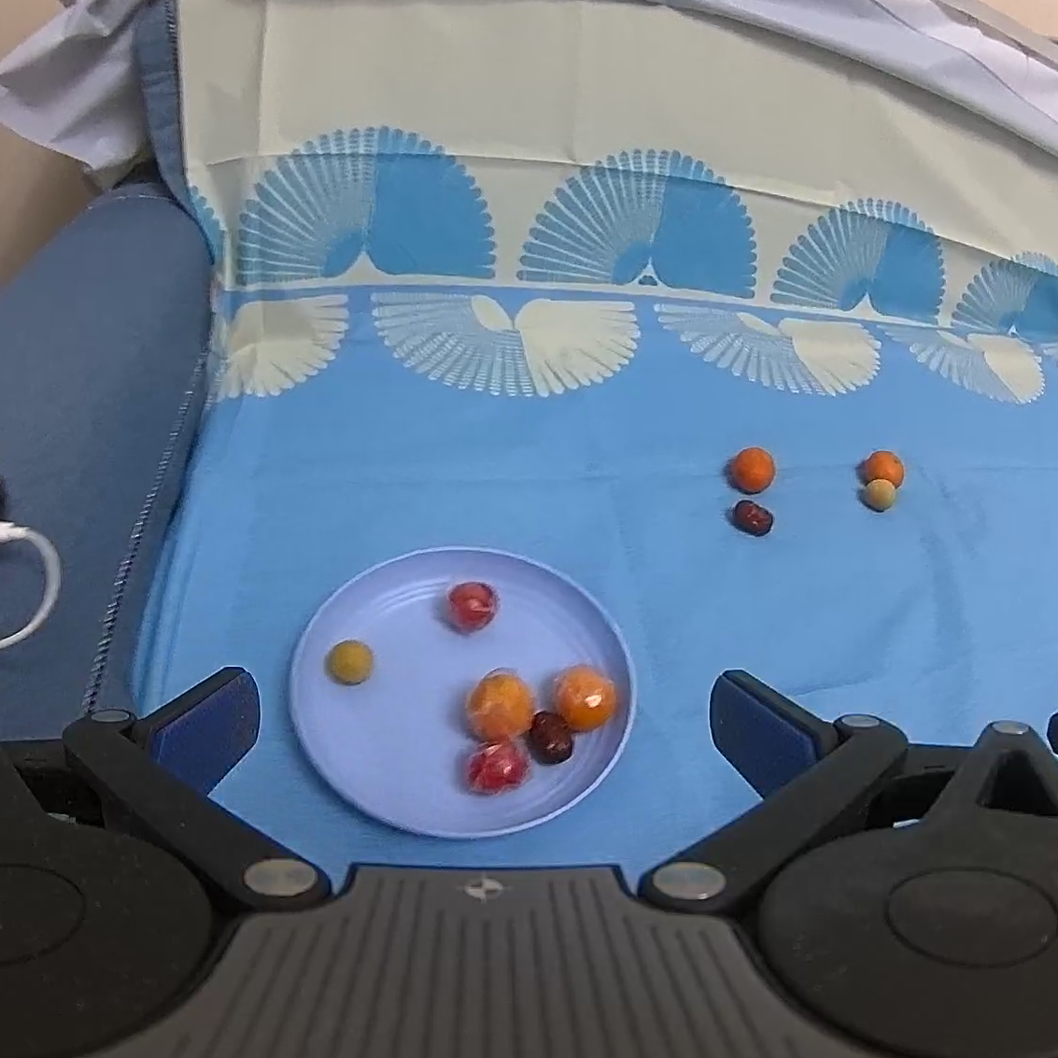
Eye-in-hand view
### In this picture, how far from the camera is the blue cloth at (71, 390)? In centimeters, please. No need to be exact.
The depth is 40 centimeters.

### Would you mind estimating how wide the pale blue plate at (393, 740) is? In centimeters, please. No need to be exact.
roughly 20 centimeters

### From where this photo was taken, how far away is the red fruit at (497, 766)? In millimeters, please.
That's 346 millimeters.

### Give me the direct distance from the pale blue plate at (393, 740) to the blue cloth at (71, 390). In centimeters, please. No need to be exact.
Roughly 31 centimeters.

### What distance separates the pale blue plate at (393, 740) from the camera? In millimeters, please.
It's about 379 millimeters away.

